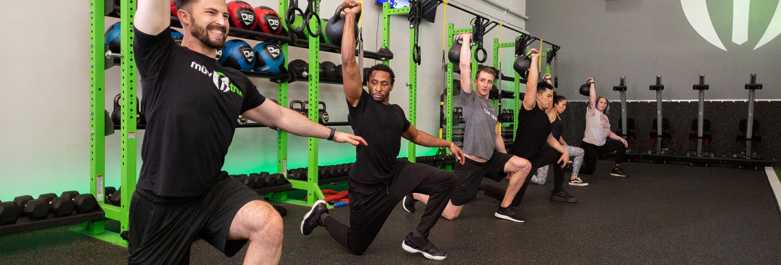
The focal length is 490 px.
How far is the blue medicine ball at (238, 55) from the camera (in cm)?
345.1
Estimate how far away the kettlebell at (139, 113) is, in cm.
296.7
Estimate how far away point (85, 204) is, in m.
2.79
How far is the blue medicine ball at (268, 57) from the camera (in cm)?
363.5
